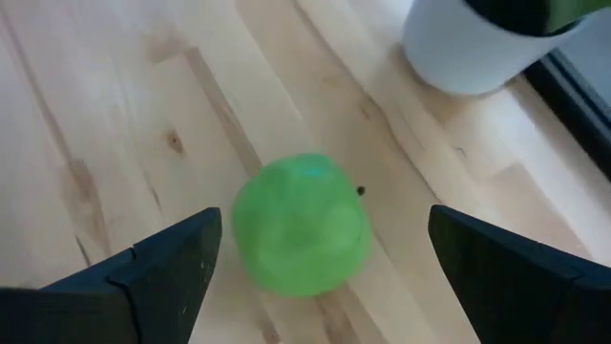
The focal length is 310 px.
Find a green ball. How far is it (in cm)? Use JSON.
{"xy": [302, 228], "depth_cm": 14.2}
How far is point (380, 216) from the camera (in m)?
0.22
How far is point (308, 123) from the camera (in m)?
0.24
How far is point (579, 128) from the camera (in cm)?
24.0
